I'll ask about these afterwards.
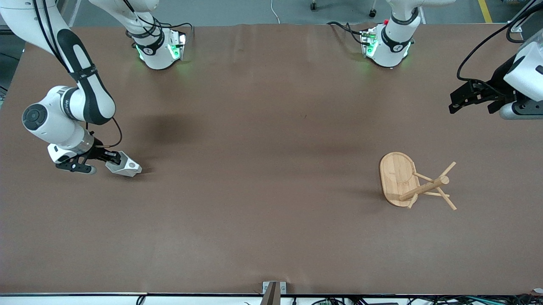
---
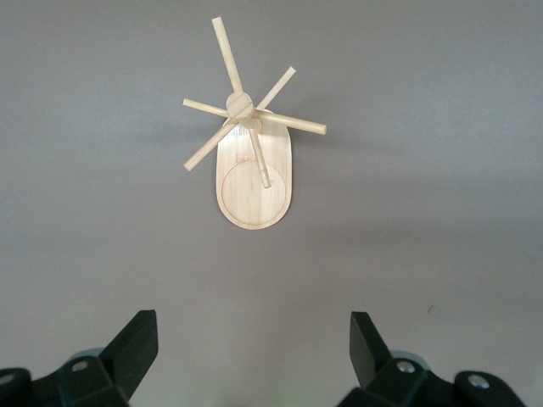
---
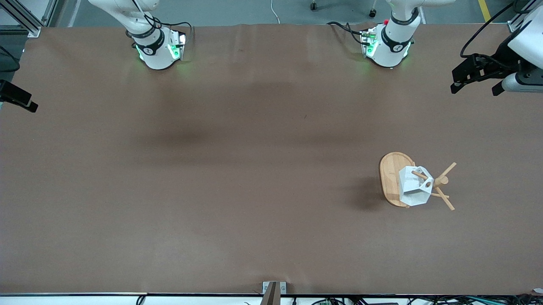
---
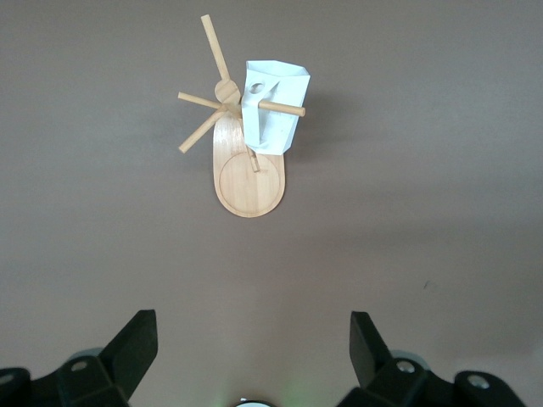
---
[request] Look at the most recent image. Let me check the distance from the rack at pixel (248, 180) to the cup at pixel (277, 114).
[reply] 10.3 in
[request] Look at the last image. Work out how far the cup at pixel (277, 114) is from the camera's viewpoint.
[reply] 15.4 in
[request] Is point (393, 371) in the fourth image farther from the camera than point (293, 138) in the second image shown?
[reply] no
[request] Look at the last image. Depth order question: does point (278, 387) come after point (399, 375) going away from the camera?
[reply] yes
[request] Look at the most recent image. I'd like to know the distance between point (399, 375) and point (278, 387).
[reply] 28.1 in
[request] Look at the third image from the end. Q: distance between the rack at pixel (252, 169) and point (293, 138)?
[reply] 3.7 in
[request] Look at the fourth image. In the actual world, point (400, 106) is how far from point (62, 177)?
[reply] 26.7 in
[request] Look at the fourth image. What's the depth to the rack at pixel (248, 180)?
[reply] 25.2 in
